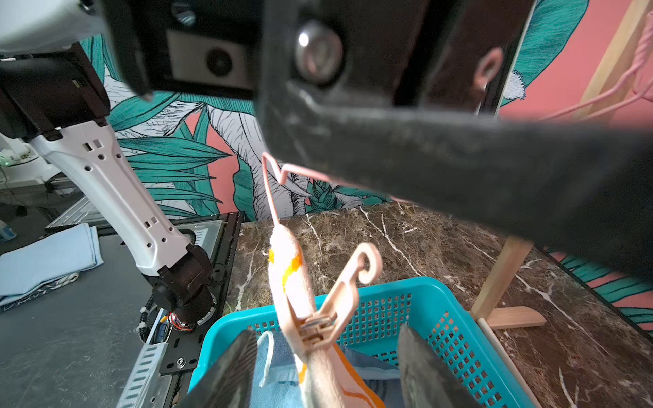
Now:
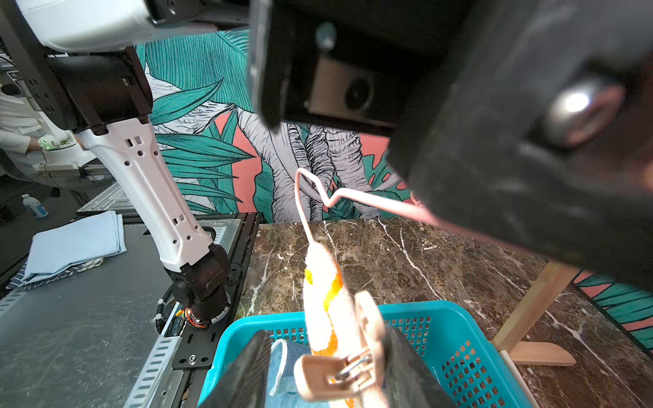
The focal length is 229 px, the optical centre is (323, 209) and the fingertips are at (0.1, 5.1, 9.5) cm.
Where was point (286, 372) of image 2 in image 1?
[274, 362]
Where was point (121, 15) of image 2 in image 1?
[53, 6]
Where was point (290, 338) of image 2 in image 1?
[277, 329]
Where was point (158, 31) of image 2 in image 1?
[94, 19]
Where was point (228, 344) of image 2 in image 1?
[213, 342]
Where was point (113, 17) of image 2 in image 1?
[46, 10]
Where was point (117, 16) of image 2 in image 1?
[49, 9]
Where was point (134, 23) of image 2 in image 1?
[68, 13]
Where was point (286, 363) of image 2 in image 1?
[274, 354]
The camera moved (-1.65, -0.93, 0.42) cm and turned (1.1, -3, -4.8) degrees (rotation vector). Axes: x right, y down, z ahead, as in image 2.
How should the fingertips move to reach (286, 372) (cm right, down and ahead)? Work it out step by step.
In image 1: (274, 362)
Lens distortion: small, but non-square pixels can throw off triangulation
Depth: about 29.9 cm
Right of the camera: about -4.8 cm
Down from the camera: about 19.8 cm
Offset = (right, down, depth) - fingertips = (-4.8, 19.8, 29.9) - (0.1, 5.1, 9.5) = (-4.9, 14.7, 20.4) cm
Between the fingers? no
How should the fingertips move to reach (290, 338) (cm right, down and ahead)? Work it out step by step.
In image 1: (277, 329)
Lens distortion: small
Without the rotation = (277, 329) rotated by (-1.1, 3, 4.8) degrees = (279, 330)
Shift in x = 279 - 290 = -11 px
Pixels from centre = 279 - 323 = -44 px
Depth = (focal length * move right - pixels from centre * move ahead) / shift = (229 * (-1.65) - (-44) * 0.42) / (-11) = (-377.85 - (-18.48)) / (-11) = -359.37 / (-11) = 32.7 cm
Right of the camera: about -4.7 cm
Down from the camera: about 17.2 cm
Offset = (right, down, depth) - fingertips = (-4.7, 17.2, 32.7) - (0.1, 5.1, 9.5) = (-4.8, 12.1, 23.2) cm
Between the fingers? no
